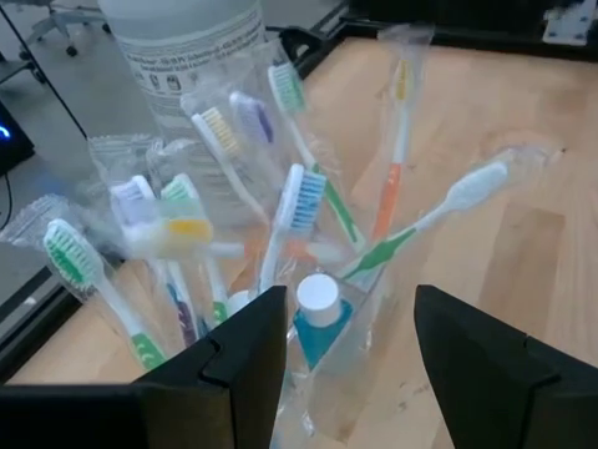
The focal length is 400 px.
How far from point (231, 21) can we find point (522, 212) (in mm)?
284

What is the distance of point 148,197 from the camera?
0.590 feet

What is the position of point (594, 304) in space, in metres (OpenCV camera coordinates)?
(0.215, 0.058, 0.283)

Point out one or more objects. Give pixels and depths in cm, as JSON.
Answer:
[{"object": "white tub", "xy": [187, 50], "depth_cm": 26.3}]

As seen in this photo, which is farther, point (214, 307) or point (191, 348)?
point (214, 307)

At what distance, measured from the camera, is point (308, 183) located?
0.190 meters

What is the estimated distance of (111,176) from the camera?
182mm

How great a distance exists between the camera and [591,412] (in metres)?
0.046

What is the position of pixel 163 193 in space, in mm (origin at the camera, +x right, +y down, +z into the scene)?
(-59, -13, 179)

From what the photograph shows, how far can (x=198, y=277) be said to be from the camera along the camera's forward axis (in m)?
0.199

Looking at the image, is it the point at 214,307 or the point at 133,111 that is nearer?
the point at 214,307

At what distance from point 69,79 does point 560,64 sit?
9.941ft

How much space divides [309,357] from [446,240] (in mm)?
184

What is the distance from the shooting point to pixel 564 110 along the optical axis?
0.437 metres

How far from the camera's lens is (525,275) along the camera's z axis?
1.011 ft

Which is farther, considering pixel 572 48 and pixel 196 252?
pixel 572 48

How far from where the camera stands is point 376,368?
0.912 feet

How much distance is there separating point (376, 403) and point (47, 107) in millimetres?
2877
